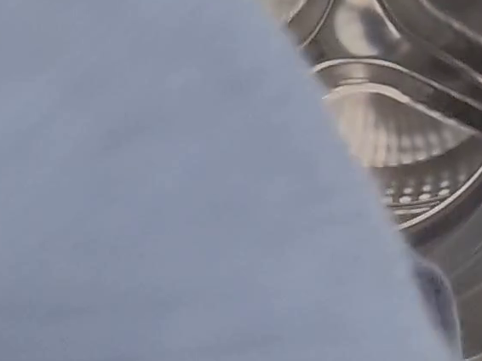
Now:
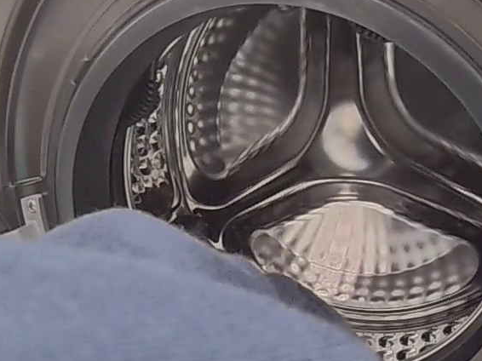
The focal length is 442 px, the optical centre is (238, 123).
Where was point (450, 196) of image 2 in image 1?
[463, 83]
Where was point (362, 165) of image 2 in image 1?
[376, 51]
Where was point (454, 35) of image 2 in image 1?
out of view
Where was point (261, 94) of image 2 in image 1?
out of view
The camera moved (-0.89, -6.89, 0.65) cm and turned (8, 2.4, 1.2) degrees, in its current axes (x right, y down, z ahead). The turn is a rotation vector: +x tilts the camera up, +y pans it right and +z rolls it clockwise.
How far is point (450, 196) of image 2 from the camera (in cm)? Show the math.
In image 1: (463, 83)
Lens distortion: too large to triangulate
Estimated depth ≈ 46.2 cm
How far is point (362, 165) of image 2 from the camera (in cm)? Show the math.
In image 1: (376, 51)
Lens distortion: too large to triangulate
Estimated depth ≈ 49.6 cm
